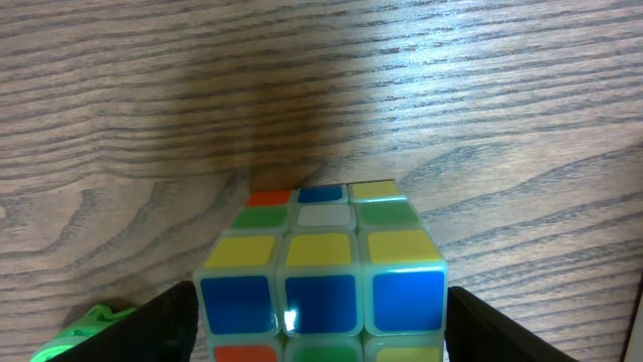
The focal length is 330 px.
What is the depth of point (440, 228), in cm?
12.7
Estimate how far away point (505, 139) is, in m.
0.12
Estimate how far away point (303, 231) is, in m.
0.09
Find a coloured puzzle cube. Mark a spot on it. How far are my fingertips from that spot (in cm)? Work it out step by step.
Where the fingertips would meet: at (319, 297), depth ≈ 9.5 cm
Coloured puzzle cube: at (322, 266), depth ≈ 6.9 cm
Ahead = object depth - fingertip depth = 6.9 - 9.5 = -2.6 cm
Right of the fingertips ≈ 0.1 cm
Down from the fingertips ≈ -1.6 cm
Straight-line distance = sqrt(ahead^2 + right^2 + down^2) = sqrt((-2.6)^2 + 0.1^2 + (-1.6)^2) = 3.1 cm
